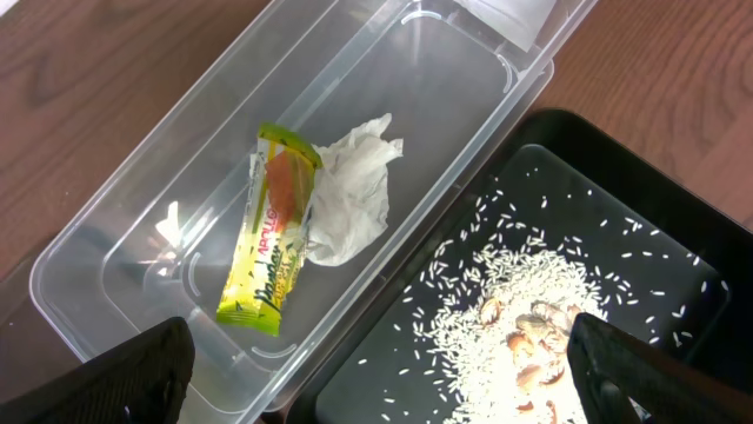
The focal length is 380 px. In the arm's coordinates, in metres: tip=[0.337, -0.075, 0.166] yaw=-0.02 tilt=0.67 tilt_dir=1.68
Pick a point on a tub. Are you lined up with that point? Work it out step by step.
Tub: at (154, 224)
Going straight down, the gripper lands at: (397, 319)
Error right in the image ≈ -0.149 m
Error up in the image ≈ 0.056 m
Image right, in the arm's axes = (cos(yaw), sin(yaw)) = (cos(-0.02), sin(-0.02)) = (1.000, -0.020)
Image up, in the arm's axes = (-sin(yaw), cos(yaw)) = (0.020, 1.000)
Move = error right × image right + error up × image up = -0.149 × (1.000, -0.020) + 0.056 × (0.020, 1.000) = (-0.148, 0.059) m
New position = tip + move = (0.337, -0.075) + (-0.148, 0.059) = (0.189, -0.016) m
Length of the move = √((-0.148)² + 0.059²) = 0.159 m
Lined up (within 0.02 m)? 0.159 ≥ 0.02, so no
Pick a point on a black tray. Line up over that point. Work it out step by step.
Black tray: at (659, 259)
Going straight down, the gripper lands at: (397, 319)
Error right in the image ≈ 0.178 m
Error up in the image ≈ 0.041 m
Image right, in the arm's axes = (cos(yaw), sin(yaw)) = (cos(-0.02), sin(-0.02)) = (1.000, -0.020)
Image up, in the arm's axes = (-sin(yaw), cos(yaw)) = (0.020, 1.000)
Move = error right × image right + error up × image up = 0.178 × (1.000, -0.020) + 0.041 × (0.020, 1.000) = (0.179, 0.037) m
New position = tip + move = (0.337, -0.075) + (0.179, 0.037) = (0.516, -0.038) m
Length of the move = √(0.179² + 0.037²) = 0.183 m
Already lined up (within 0.02 m)? 0.183 ≥ 0.02, so no
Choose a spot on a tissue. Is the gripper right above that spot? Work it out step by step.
Tissue: at (352, 193)
Going straight down, the gripper lands at: (397, 319)
Error right in the image ≈ -0.029 m
Error up in the image ≈ 0.081 m
Image right, in the arm's axes = (cos(yaw), sin(yaw)) = (cos(-0.02), sin(-0.02)) = (1.000, -0.020)
Image up, in the arm's axes = (-sin(yaw), cos(yaw)) = (0.020, 1.000)
Move = error right × image right + error up × image up = -0.029 × (1.000, -0.020) + 0.081 × (0.020, 1.000) = (-0.027, 0.082) m
New position = tip + move = (0.337, -0.075) + (-0.027, 0.082) = (0.310, 0.007) m
Length of the move = √((-0.027)² + 0.082²) = 0.086 m
Lined up (within 0.02 m)? 0.086 ≥ 0.02, so no
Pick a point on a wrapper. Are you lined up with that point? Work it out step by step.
Wrapper: at (277, 246)
Going straight down, the gripper lands at: (397, 319)
Error right in the image ≈ -0.074 m
Error up in the image ≈ 0.045 m
Image right, in the arm's axes = (cos(yaw), sin(yaw)) = (cos(-0.02), sin(-0.02)) = (1.000, -0.020)
Image up, in the arm's axes = (-sin(yaw), cos(yaw)) = (0.020, 1.000)
Move = error right × image right + error up × image up = -0.074 × (1.000, -0.020) + 0.045 × (0.020, 1.000) = (-0.073, 0.046) m
New position = tip + move = (0.337, -0.075) + (-0.073, 0.046) = (0.264, -0.029) m
Length of the move = √((-0.073)² + 0.046²) = 0.086 m
Lined up (within 0.02 m)? 0.086 ≥ 0.02, so no
